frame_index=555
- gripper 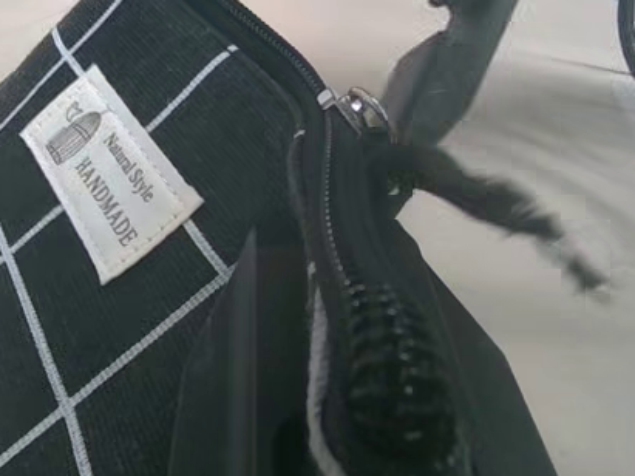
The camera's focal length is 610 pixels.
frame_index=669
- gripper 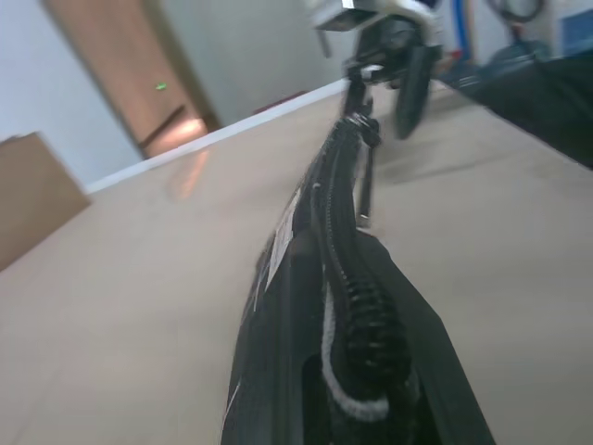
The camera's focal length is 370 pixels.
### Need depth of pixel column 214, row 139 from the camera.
Around 0.678 metres

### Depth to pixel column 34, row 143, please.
Around 0.616 metres

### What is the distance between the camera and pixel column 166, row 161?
Around 0.685 metres

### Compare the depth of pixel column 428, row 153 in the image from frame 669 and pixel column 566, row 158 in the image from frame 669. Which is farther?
Pixel column 428, row 153 in the image from frame 669

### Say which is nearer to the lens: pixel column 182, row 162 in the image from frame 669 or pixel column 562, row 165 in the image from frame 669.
Pixel column 562, row 165 in the image from frame 669

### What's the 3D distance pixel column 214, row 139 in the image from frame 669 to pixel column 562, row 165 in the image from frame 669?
Around 0.560 metres

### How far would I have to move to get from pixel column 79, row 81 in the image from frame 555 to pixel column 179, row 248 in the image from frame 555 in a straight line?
Around 0.059 metres

